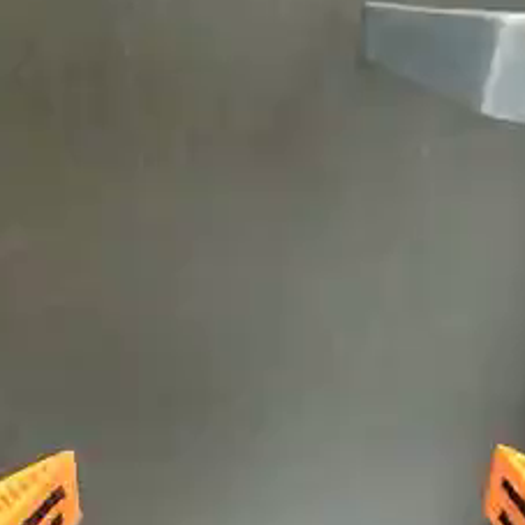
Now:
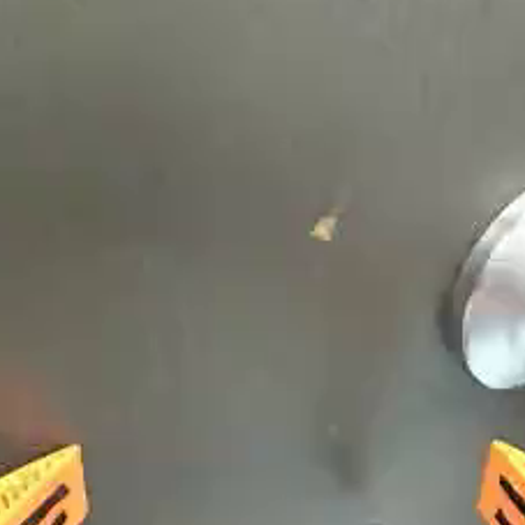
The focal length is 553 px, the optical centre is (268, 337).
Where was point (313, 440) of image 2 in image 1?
[405, 160]
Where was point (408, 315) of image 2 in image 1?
[515, 8]
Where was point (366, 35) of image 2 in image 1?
out of view
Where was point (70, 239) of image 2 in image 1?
out of view
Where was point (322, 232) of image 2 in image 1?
out of view
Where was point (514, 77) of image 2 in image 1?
out of view
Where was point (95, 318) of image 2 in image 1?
out of view
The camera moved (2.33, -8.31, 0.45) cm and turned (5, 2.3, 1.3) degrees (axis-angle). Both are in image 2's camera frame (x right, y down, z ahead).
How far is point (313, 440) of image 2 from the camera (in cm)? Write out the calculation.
Match in image 1: (405, 160)
Lens distortion: small
With the camera's turn undone = (405, 160) rotated by (-5, -2.3, -1.3) degrees = (375, 211)
Shift in y = 211 - 440 = -229 px
Pixels from centre = 211 - 337 = -126 px
Depth = (focal length * move down - pixels from centre * move ahead) / shift = (553 * (-8.31) - (-126) * 0.45) / (-229) = (-4595.43 - (-56.7)) / (-229) = -4538.73 / (-229) = 19.8 cm
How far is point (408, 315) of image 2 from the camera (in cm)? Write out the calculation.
Match in image 1: (515, 8)
Lens distortion: small
With the camera's turn undone = (515, 8) rotated by (-5, -2.3, -1.3) degrees = (472, 70)
Shift in y = 70 - 315 = -245 px
Pixels from centre = 70 - 337 = -267 px
Depth = (focal length * move down - pixels from centre * move ahead) / shift = (553 * (-8.31) - (-267) * 0.45) / (-245) = (-4595.43 - (-120.15)) / (-245) = -4475.28 / (-245) = 18.3 cm
